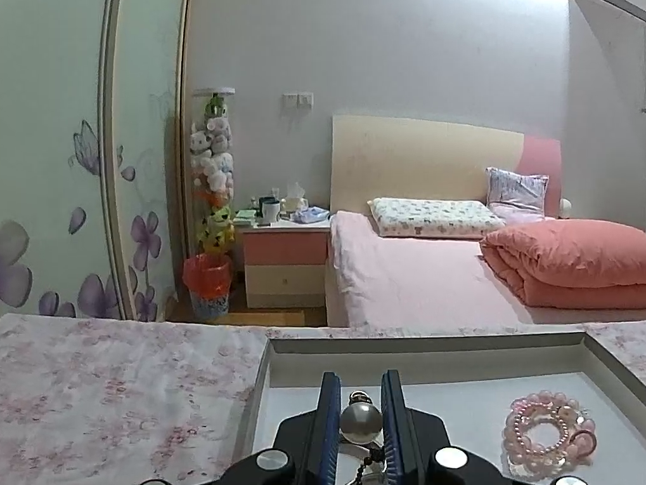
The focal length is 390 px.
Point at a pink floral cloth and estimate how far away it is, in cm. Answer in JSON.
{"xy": [45, 432], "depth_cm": 22.6}
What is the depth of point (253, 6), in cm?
179.4
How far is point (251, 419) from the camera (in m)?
0.248
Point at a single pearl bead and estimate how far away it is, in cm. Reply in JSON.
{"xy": [361, 424], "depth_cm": 12.0}
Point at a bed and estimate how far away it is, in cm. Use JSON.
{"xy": [458, 267], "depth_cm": 155.8}
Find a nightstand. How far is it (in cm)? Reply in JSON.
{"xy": [286, 261], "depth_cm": 202.0}
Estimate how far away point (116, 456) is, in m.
0.226
